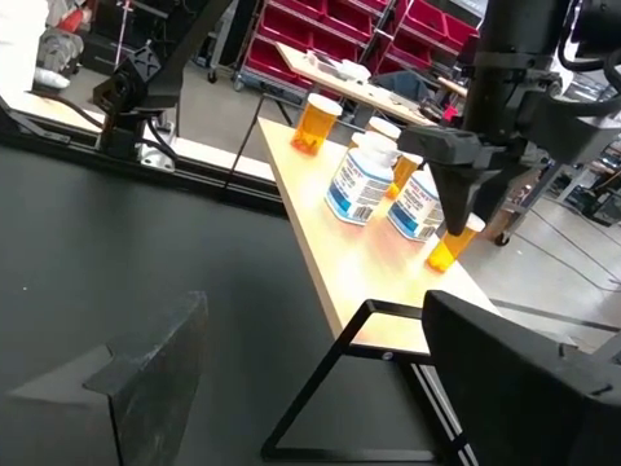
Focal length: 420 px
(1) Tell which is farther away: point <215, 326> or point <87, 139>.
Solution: point <87, 139>
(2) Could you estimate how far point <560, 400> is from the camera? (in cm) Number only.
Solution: 6.5
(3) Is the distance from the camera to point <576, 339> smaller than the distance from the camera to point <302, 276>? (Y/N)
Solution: N.
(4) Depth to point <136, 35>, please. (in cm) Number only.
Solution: 328.2
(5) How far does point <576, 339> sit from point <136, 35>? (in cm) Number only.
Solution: 394.6
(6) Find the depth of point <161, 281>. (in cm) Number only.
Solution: 44.9
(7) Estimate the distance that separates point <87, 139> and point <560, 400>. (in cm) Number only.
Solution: 65.1
